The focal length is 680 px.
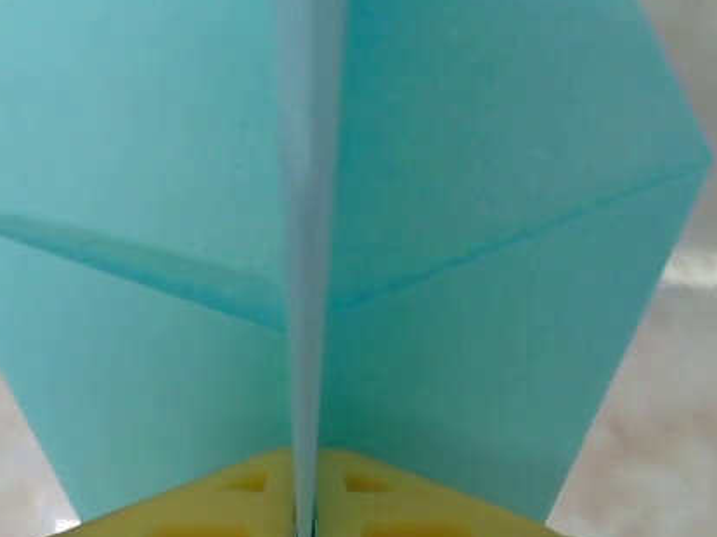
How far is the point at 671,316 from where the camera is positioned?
0.148 metres

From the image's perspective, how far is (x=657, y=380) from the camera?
0.149m

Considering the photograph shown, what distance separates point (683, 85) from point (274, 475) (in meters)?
0.115

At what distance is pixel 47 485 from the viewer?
0.155 m

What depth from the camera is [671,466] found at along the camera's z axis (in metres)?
0.151

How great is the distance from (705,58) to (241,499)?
12.7cm

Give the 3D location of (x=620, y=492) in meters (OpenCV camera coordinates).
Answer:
(0.055, 0.047, 0.152)

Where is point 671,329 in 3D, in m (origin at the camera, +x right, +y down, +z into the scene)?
(0.065, 0.013, 0.148)

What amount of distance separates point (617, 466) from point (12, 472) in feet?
0.442

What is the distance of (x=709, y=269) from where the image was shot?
0.146 metres

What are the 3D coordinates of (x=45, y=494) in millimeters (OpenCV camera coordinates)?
(-72, 52, 155)

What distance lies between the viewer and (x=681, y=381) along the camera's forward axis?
149 millimetres

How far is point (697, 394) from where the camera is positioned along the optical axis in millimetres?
149

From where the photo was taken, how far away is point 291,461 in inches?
3.39

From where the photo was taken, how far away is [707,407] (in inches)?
5.89
